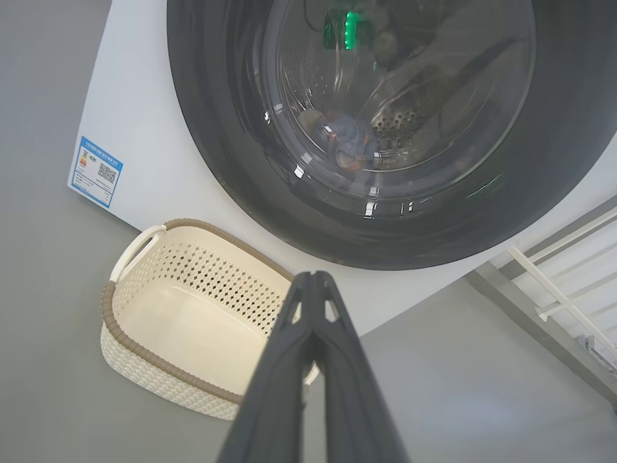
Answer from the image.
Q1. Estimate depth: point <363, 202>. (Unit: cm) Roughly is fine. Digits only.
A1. 42

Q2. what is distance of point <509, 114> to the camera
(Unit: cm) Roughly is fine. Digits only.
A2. 32

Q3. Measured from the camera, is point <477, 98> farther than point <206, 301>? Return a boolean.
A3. false

